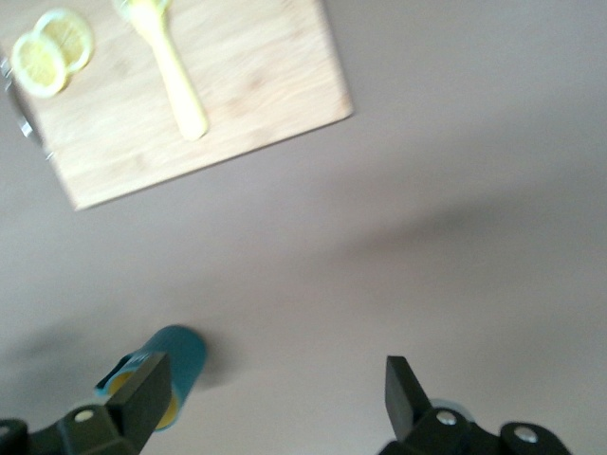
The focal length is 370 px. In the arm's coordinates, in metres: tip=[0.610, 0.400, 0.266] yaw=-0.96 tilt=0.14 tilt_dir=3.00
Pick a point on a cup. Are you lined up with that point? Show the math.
Cup: at (177, 365)
Going straight down, the gripper lands at: (316, 230)
Offset right in the picture ~ -0.153 m
Offset up in the picture ~ -0.143 m
Picture right, in the arm's axes = (cos(yaw), sin(yaw)) = (cos(-0.96), sin(-0.96)) = (0.574, -0.819)
Picture up, in the arm's axes = (-sin(yaw), cos(yaw)) = (0.819, 0.574)
Move = offset right * picture right + offset up * picture up = -0.153 * (0.574, -0.819) + (-0.143) * (0.819, 0.574) = (-0.205, 0.043) m
Goal = tip + move = (0.610, 0.400) + (-0.205, 0.043) = (0.405, 0.443) m
Length of the move = sqrt((-0.205)**2 + 0.043**2) = 0.209 m
Lined up (within 0.02 m)? 0.209 >= 0.02, so no
